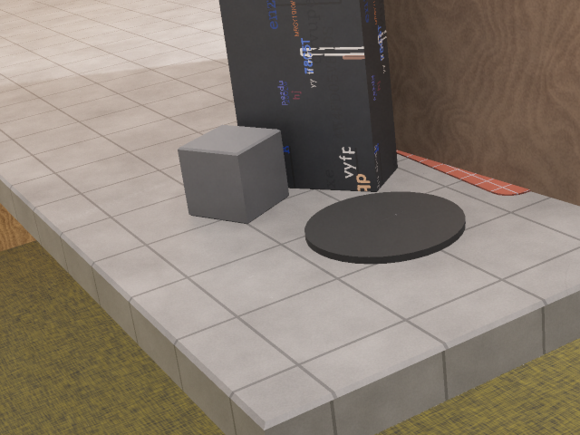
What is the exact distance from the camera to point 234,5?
1.889 feet

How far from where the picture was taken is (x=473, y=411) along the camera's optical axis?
145.8cm

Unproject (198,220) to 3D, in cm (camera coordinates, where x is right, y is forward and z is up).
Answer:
(-5.4, 58.2, -0.2)

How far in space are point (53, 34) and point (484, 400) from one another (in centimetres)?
82.2

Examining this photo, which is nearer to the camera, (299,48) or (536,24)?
(536,24)

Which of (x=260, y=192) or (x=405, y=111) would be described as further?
(x=405, y=111)

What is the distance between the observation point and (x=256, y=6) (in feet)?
1.87

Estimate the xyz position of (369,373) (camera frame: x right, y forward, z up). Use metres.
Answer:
(0.033, 0.404, -0.065)

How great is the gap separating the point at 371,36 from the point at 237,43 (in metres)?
0.08

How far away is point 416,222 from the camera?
53.0 cm

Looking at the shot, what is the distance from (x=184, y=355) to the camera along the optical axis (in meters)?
0.44

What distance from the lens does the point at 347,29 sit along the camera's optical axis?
55.3cm

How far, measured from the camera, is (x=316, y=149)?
1.943 feet

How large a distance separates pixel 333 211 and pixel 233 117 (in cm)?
23.7

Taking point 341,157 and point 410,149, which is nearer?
point 341,157

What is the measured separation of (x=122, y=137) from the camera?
0.76 meters

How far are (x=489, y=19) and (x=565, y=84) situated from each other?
0.06m
